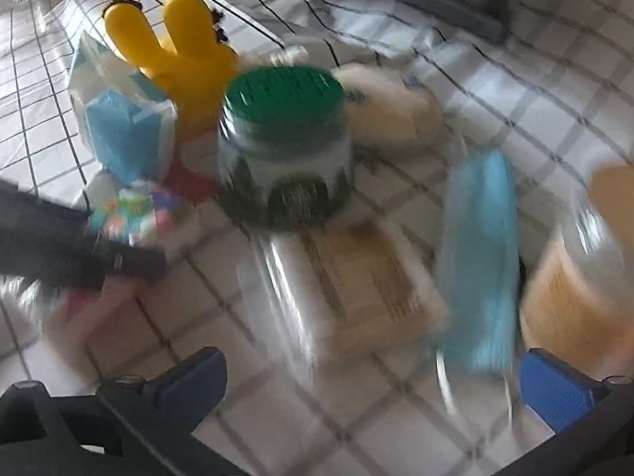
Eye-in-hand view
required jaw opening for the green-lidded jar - 7.1 cm
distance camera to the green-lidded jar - 23.3 cm
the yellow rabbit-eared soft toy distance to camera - 28.5 cm
